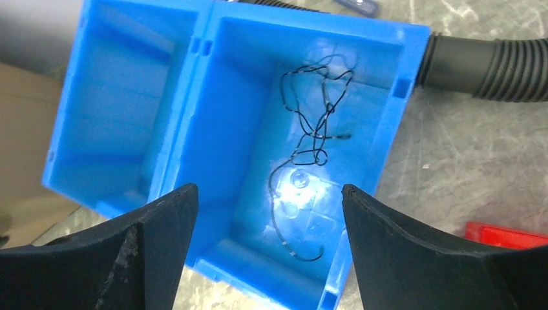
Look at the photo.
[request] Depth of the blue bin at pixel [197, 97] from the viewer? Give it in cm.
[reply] It's roughly 21.4 cm from the lens.
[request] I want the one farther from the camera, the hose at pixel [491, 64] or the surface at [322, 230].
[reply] I think the surface at [322, 230].
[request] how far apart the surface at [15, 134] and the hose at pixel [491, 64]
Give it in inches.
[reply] About 19.3 in.
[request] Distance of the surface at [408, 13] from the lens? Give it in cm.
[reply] Close to 26.1 cm.
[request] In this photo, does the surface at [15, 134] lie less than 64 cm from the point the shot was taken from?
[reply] Yes.
